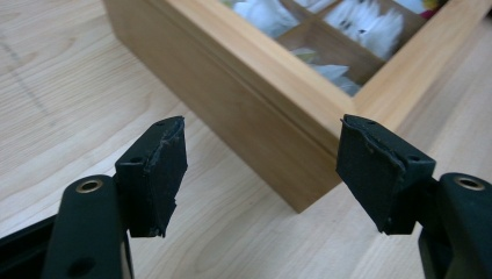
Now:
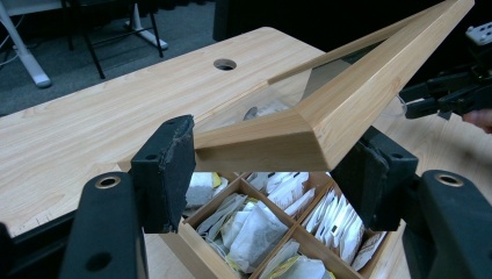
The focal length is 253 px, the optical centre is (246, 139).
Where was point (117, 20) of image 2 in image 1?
out of view
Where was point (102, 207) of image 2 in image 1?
on the gripper
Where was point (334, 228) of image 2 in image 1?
[362, 30]
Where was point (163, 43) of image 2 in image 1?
out of view
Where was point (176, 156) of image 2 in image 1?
on the gripper
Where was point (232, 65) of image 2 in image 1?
out of view
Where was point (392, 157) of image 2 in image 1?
on the gripper
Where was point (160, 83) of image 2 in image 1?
out of view
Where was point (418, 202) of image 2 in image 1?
on the gripper
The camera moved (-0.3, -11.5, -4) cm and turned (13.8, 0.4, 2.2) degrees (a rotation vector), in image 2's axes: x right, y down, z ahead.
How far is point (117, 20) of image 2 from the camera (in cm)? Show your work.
In image 1: out of view, so can't triangulate
Depth by eye ~ 209.1 cm
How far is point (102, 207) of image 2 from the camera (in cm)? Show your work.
In image 1: it moves with the camera, so can't triangulate
Depth by eye ~ 6.2 cm
